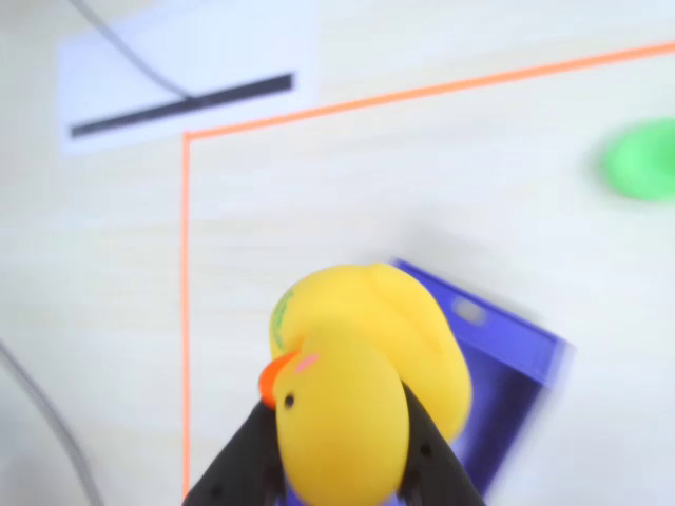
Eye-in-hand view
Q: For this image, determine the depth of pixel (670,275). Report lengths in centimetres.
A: 22.4 centimetres.
